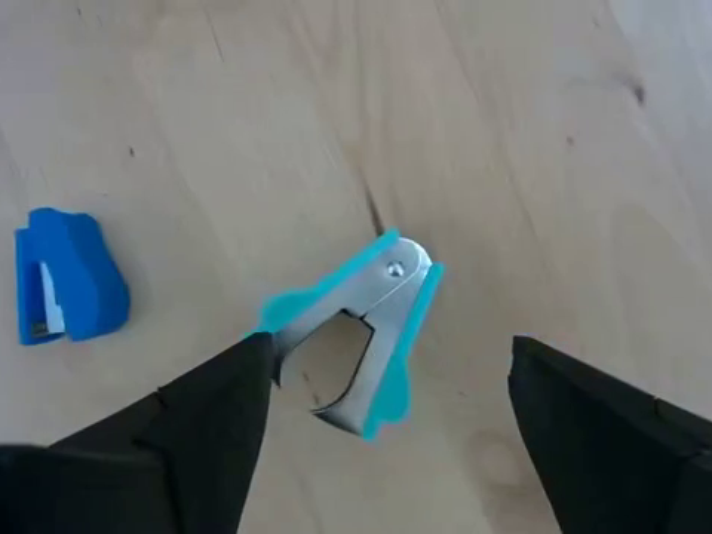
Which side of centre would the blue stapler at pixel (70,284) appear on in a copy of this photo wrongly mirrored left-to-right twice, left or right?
left
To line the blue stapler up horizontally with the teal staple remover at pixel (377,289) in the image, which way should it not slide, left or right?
left
